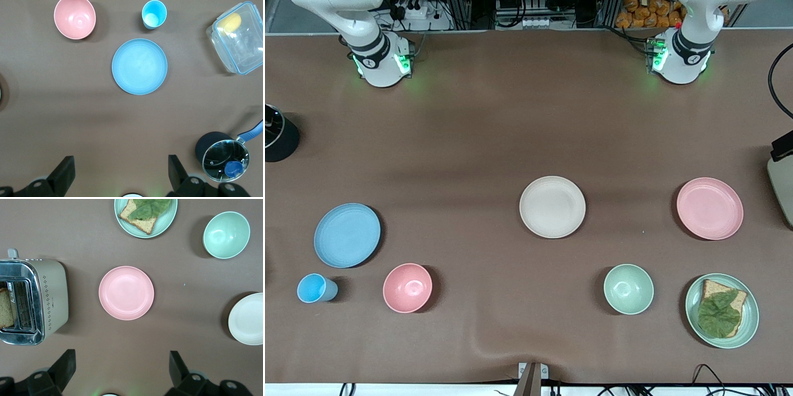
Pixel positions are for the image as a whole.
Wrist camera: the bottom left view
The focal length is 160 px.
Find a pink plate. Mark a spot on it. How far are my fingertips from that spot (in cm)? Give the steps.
Where the fingertips would meet: at (122, 359), depth ≈ 16.4 cm
Pink plate: at (126, 293), depth ≈ 59.0 cm
Forward = object depth - fingertip depth = 59.0 - 16.4 = 42.6 cm
Right of the fingertips ≈ -1.2 cm
Down from the fingertips ≈ -8.3 cm
Distance = √(forward² + right² + down²) = √(42.6² + (-1.2)² + (-8.3)²) = 43.4 cm
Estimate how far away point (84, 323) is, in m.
0.628
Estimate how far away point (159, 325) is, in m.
0.609
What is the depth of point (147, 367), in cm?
65.3
